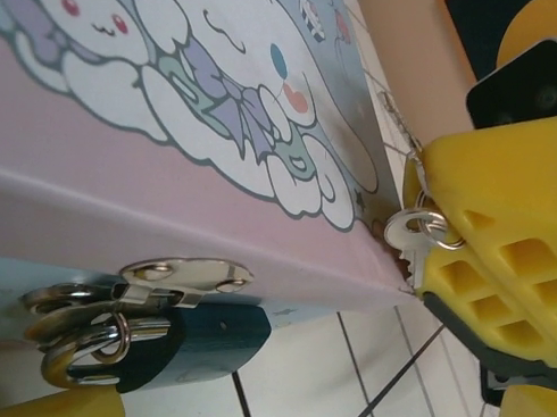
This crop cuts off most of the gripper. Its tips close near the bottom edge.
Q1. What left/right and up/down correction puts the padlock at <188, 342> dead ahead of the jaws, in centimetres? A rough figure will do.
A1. left 2 centimetres, up 2 centimetres

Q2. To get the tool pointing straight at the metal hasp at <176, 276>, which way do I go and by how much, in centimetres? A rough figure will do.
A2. left 2 centimetres, up 4 centimetres

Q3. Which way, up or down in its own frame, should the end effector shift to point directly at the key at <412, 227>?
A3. up

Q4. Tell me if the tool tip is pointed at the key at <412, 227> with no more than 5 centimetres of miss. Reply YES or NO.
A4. YES

